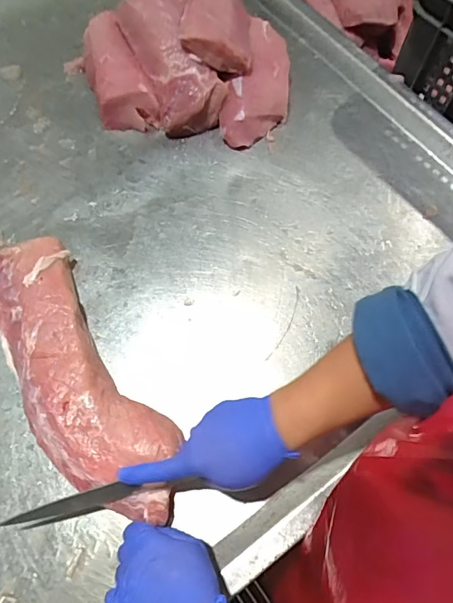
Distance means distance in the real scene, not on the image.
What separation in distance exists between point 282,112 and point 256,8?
27.6cm

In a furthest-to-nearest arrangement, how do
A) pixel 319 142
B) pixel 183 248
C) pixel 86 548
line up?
pixel 319 142
pixel 183 248
pixel 86 548

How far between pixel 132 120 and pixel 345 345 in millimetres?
522

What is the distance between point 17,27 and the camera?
826 mm

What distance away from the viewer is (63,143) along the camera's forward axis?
0.713 meters

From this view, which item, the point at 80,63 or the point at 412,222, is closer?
the point at 412,222

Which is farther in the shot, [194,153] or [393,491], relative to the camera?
[194,153]

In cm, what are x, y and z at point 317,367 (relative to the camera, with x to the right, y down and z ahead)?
(8.4, 6.1, 40.4)

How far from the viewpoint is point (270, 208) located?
0.664 meters

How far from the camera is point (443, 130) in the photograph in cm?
69.5

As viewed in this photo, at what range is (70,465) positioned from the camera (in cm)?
48.8

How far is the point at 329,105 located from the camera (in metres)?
0.738

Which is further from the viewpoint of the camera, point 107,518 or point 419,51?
point 419,51

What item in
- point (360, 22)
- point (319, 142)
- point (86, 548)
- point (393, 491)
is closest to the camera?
point (393, 491)

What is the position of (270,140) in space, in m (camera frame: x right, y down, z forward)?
(0.071, -0.257, 0.709)

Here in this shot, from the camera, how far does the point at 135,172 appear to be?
0.686 metres

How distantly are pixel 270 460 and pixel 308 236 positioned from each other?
352 mm

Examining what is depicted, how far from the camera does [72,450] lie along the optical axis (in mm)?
488

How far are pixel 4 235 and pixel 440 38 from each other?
699mm

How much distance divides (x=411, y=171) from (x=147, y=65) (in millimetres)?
448

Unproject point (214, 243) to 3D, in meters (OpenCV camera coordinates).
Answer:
(-0.018, -0.085, 0.644)

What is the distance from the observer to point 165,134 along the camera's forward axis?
71.3 cm

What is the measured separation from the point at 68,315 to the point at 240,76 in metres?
0.442
